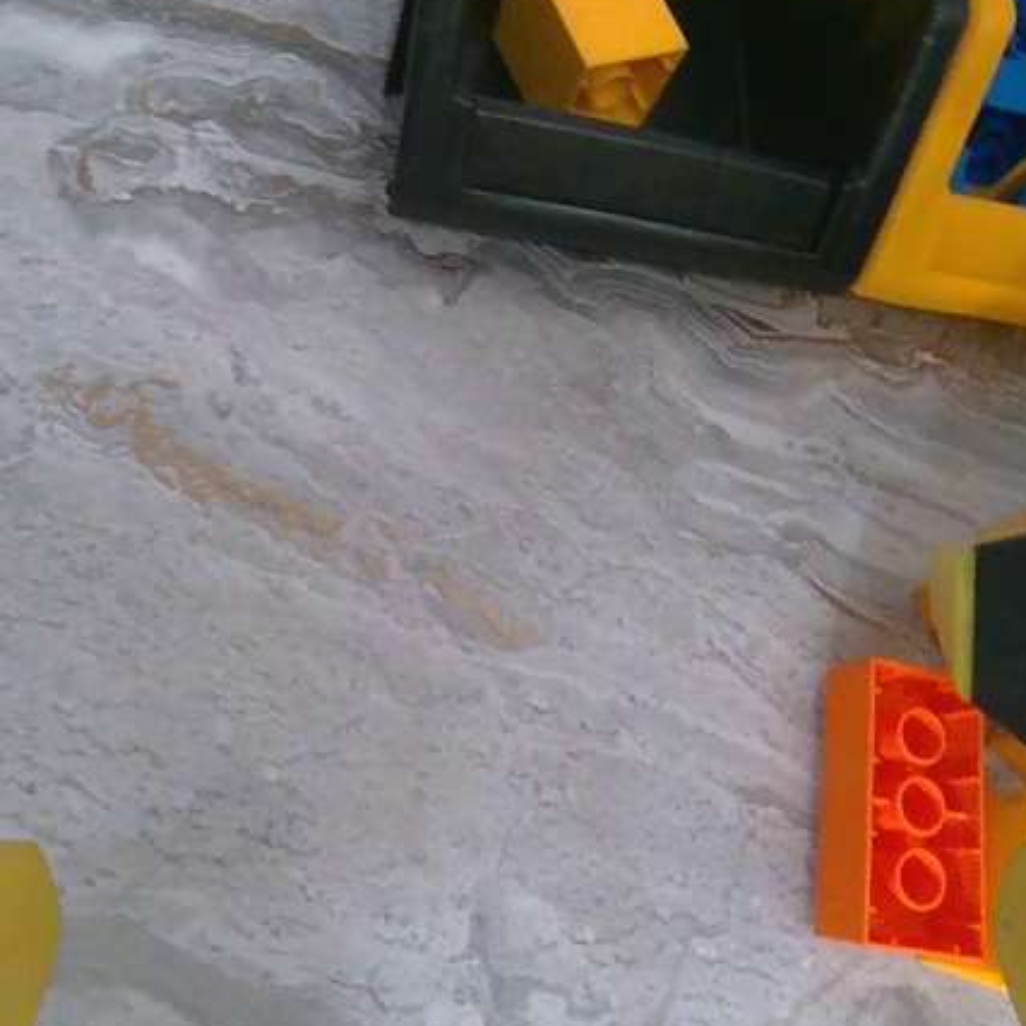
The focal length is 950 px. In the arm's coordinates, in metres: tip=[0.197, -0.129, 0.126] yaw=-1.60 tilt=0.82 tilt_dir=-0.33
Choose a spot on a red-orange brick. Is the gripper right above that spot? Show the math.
Red-orange brick: pixel (907, 806)
Going straight down, the gripper lands at: (361, 879)
Gap right in the picture ≈ 0.125 m
Gap up in the picture ≈ 0.016 m
Picture right, in the arm's axes = (cos(yaw), sin(yaw)) = (cos(-1.60), sin(-1.60)) = (-0.029, -1.000)
Picture up, in the arm's axes = (-sin(yaw), cos(yaw)) = (1.000, -0.029)
Move = gap right × picture right + gap up × picture up = 0.125 × (-0.029, -1.000) + 0.016 × (1.000, -0.029) = (0.012, -0.125) m
Target = tip + move = (0.197, -0.129) + (0.012, -0.125) = (0.209, -0.254) m
Length of the move = √(0.012² + (-0.125)²) = 0.126 m
Lined up (within 0.02 m)? 0.126 ≥ 0.02, so no
